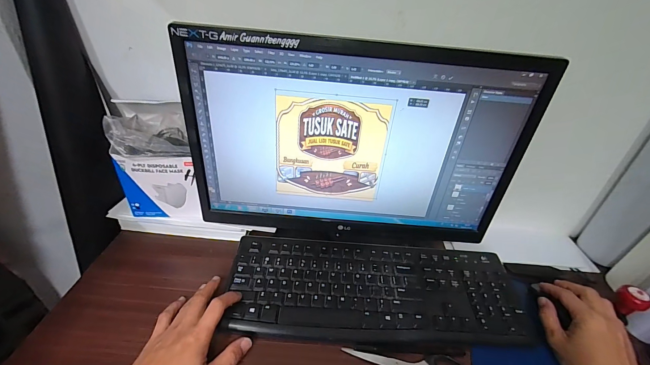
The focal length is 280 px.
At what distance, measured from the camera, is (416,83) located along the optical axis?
1.067 ft

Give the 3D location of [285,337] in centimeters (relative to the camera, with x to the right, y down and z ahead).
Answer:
(-5.3, 20.6, 37.4)

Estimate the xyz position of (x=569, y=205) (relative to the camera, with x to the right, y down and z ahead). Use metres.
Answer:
(0.511, 0.047, 0.586)

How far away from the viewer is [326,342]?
1.226 feet

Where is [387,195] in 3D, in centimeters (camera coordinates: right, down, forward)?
(9.1, 1.9, 40.6)

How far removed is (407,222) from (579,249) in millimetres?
418

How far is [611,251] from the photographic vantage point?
513mm

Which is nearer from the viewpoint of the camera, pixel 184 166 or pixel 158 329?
pixel 158 329

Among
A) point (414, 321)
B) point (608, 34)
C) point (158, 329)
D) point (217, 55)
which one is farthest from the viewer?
point (608, 34)

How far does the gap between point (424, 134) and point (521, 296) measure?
31.1 cm

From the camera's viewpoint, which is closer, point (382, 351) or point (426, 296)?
point (382, 351)

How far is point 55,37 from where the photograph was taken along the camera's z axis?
0.383 metres

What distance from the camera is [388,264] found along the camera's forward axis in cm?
45.4

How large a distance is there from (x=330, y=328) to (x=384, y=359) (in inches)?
3.05

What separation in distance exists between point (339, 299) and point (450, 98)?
0.307 metres

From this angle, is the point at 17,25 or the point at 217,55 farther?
the point at 17,25

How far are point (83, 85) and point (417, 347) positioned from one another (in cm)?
62.5

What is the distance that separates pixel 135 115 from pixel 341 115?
333 millimetres

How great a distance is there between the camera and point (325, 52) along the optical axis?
0.312 m

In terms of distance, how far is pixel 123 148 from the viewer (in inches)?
15.49

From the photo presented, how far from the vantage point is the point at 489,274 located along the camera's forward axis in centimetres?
45.2

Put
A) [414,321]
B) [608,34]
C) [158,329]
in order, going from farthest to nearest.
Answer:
[608,34] > [414,321] > [158,329]

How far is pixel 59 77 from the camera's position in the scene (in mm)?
403
